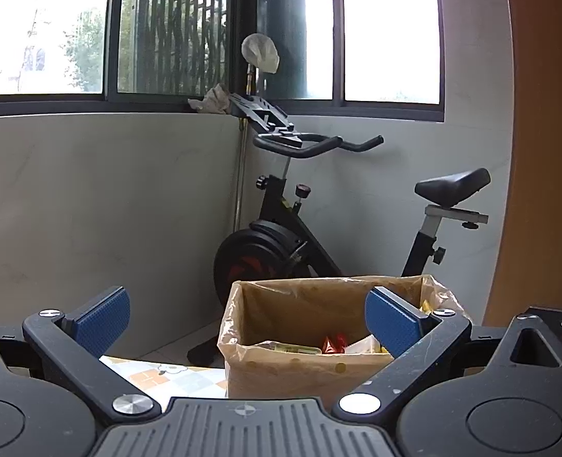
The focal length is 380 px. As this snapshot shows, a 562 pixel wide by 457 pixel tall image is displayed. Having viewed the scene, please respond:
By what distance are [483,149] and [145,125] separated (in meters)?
1.247

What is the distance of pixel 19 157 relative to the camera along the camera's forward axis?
3.125ft

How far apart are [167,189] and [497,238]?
1.282 meters

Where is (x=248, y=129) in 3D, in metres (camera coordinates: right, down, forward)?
(-0.153, -0.464, 1.779)

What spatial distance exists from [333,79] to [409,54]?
14.81 inches

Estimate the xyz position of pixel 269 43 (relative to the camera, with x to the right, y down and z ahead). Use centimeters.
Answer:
(-4.5, -88.2, 170.2)

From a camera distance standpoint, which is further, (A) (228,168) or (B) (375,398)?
(A) (228,168)

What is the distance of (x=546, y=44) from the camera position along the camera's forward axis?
1.949 ft

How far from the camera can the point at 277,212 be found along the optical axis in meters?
1.463

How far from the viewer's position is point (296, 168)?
1.709m

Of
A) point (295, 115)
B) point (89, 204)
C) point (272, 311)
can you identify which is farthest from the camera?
point (295, 115)

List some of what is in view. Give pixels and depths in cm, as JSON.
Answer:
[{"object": "exercise bike", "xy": [306, 237], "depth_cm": 142.2}, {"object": "patterned table", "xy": [171, 376], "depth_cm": 67.0}, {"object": "cardboard box", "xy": [295, 376], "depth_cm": 37.8}]

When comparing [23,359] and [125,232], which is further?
[125,232]

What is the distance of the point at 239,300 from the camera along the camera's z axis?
54.8 centimetres

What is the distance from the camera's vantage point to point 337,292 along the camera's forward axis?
577mm

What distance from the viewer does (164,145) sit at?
1432 millimetres

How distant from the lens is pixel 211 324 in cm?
184.7

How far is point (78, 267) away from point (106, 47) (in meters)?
0.838
